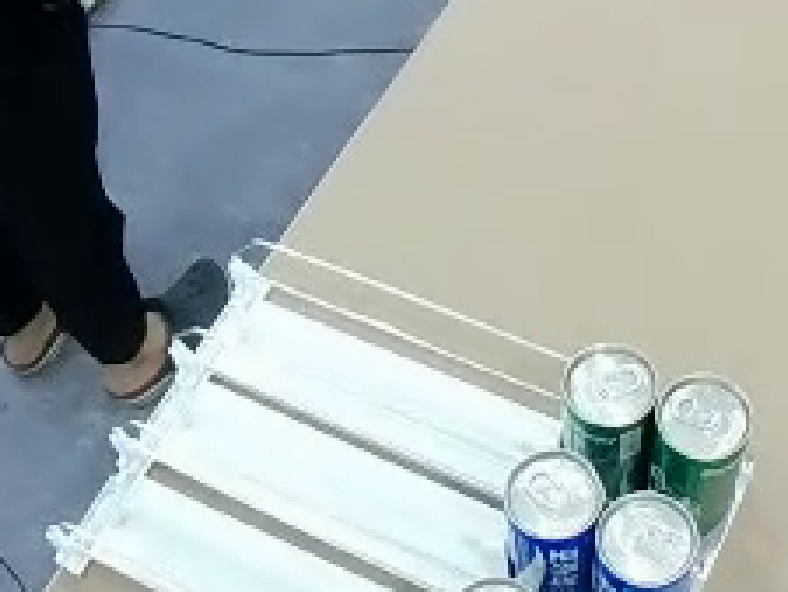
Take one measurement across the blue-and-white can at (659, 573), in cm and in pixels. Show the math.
Real size ≈ 4.8 cm
Endpoints: (601, 565), (695, 579)
Size in the image = √((695 − 601)² + (579 − 565)²) = 95 px
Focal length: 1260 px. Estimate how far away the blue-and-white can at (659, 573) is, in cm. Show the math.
Distance = focal length × real size ÷ size in the image = 1260 × 4.8 ÷ 95 = 63.7 cm
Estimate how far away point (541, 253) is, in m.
0.883
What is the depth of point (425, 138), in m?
0.944
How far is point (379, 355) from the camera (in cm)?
84.7
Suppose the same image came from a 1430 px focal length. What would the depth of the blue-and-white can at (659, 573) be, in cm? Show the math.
Distance = focal length × real size ÷ size in the image = 1430 × 4.8 ÷ 95 = 72.3 cm
